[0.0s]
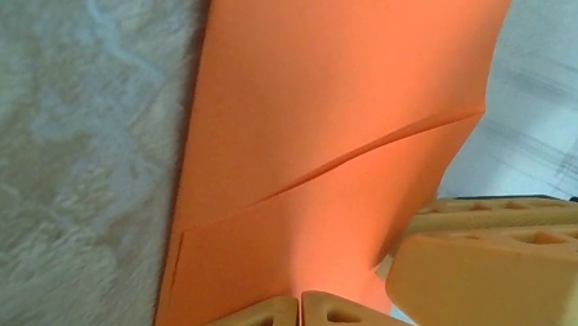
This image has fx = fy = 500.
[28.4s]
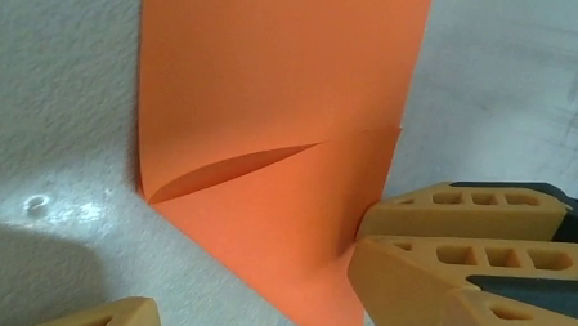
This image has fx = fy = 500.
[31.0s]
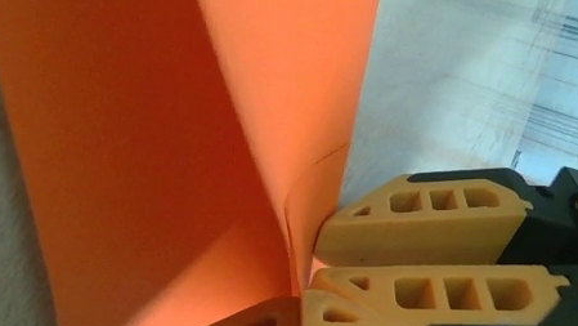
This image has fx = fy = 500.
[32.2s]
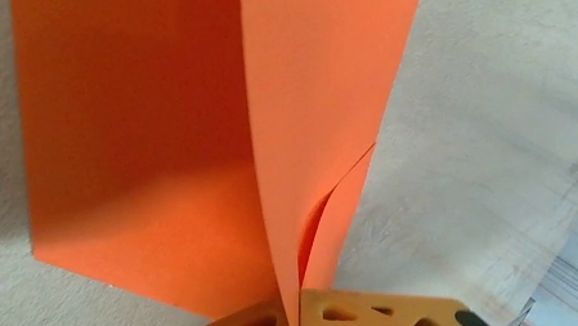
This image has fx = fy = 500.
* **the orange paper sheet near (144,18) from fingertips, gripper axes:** 23 millimetres to the left / 54 millimetres up / 6 millimetres forward
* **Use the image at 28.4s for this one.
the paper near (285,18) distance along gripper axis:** 41 millimetres
